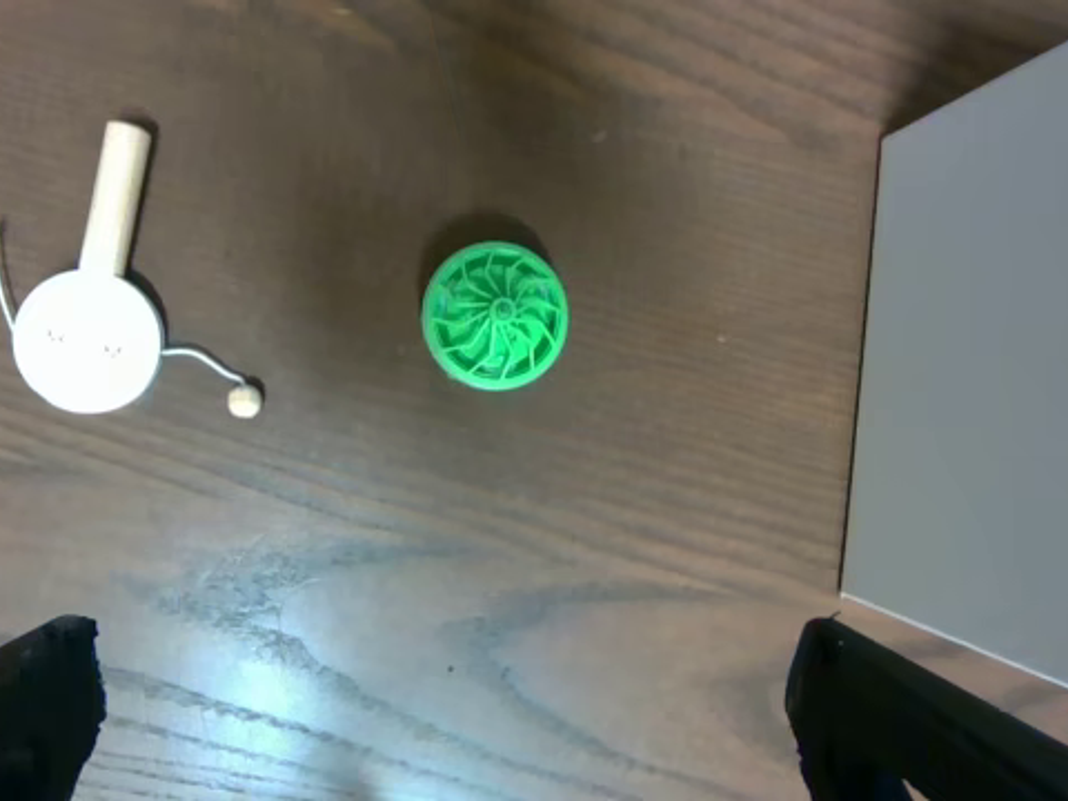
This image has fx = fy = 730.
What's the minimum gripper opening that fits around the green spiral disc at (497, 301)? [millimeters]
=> 51 millimeters.
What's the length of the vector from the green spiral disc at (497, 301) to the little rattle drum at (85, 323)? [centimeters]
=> 14.5 centimeters.
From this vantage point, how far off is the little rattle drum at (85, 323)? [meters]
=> 0.254 meters.
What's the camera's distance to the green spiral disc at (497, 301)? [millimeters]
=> 249 millimeters.
